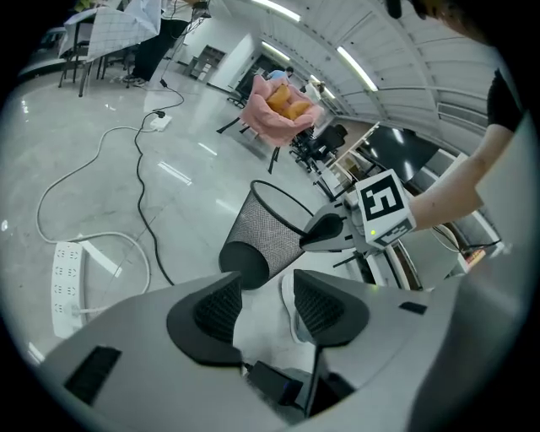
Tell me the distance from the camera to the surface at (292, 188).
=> 132.1 cm
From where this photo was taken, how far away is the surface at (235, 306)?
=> 7.7 cm
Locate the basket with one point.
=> (263, 229)
